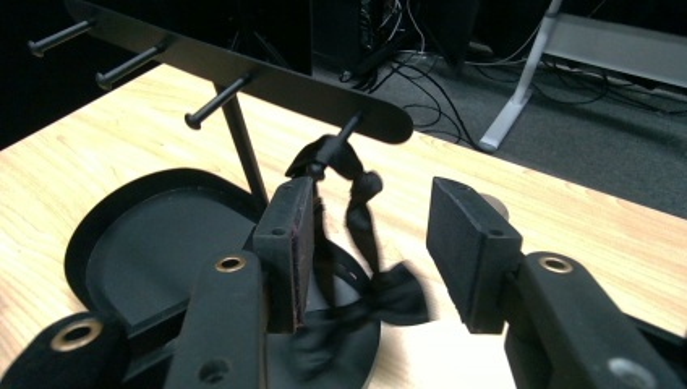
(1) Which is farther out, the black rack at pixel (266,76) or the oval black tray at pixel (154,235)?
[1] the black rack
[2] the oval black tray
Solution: 2
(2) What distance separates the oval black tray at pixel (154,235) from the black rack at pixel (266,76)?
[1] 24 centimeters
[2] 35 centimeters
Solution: 1
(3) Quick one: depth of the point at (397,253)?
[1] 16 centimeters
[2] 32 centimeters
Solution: 2
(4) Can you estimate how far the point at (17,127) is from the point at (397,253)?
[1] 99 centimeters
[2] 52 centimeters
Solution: 1
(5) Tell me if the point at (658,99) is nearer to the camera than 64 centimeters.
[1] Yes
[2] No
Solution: 2
